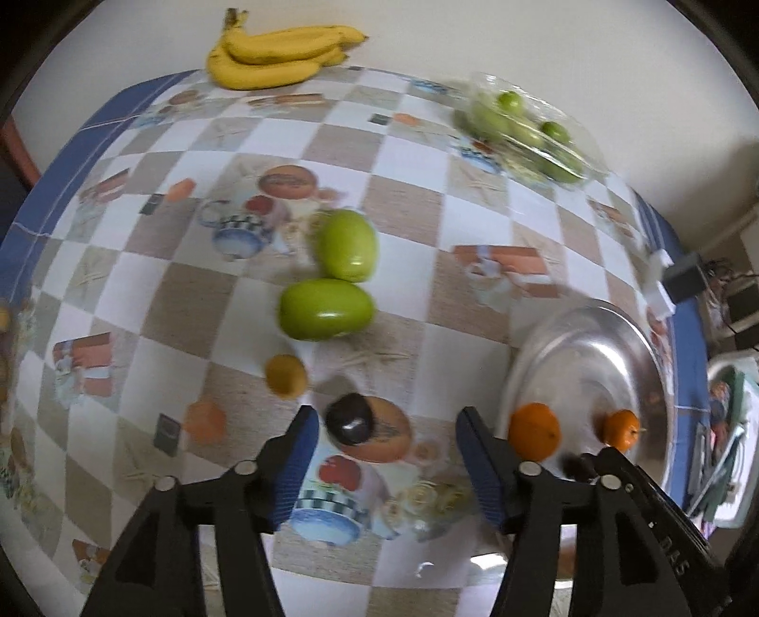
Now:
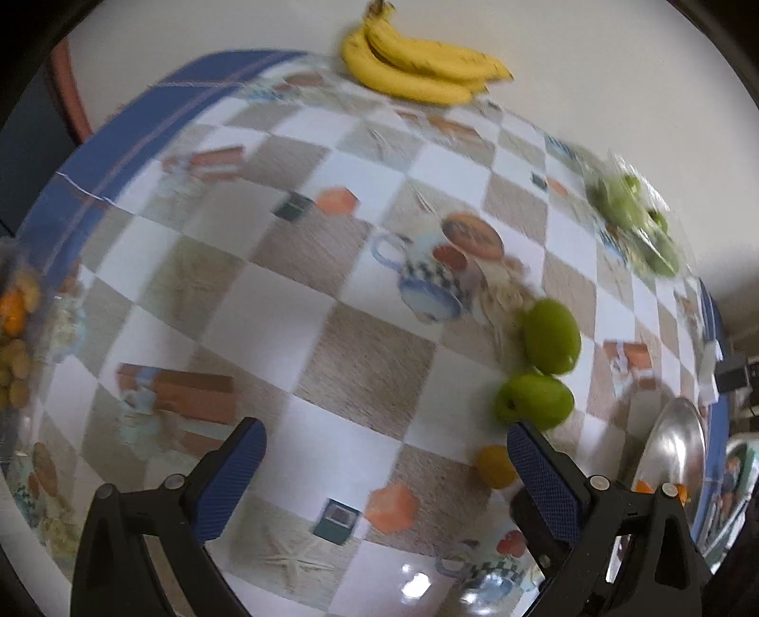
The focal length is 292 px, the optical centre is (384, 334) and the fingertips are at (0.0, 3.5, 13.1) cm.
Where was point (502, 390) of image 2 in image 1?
[281, 302]
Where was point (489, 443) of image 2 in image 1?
[275, 355]
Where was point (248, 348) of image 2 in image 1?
[118, 310]
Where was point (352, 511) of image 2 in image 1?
[176, 423]
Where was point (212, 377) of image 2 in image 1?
[100, 335]
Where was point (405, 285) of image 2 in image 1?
[218, 237]
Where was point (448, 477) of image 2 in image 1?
[248, 391]
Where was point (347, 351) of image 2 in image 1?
[174, 296]
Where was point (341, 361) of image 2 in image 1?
[170, 304]
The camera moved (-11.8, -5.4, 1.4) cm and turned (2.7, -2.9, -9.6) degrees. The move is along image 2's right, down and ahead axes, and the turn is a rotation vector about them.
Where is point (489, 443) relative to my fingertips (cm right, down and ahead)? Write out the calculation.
In image 1: (275, 355)
Lens distortion: too large to triangulate
Estimated depth ≈ 16.3 cm
Right of the camera ≈ 6.4 cm
Down from the camera ≈ 6.8 cm
Offset = (right, down, depth) − fingertips = (6.4, 6.8, 16.3) − (0.0, 3.5, 13.1) = (6.4, 3.3, 3.2) cm
Would closing now pinch that exact spot? no
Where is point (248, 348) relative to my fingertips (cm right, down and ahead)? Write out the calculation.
In image 1: (118, 310)
Lens distortion: too large to triangulate
Estimated depth ≈ 15.6 cm
Right of the camera ≈ -7.9 cm
Down from the camera ≈ 0.8 cm
Offset = (right, down, depth) − fingertips = (-7.9, 0.8, 15.6) − (0.0, 3.5, 13.1) = (-7.9, -2.7, 2.5) cm
Would closing now pinch that exact spot? no
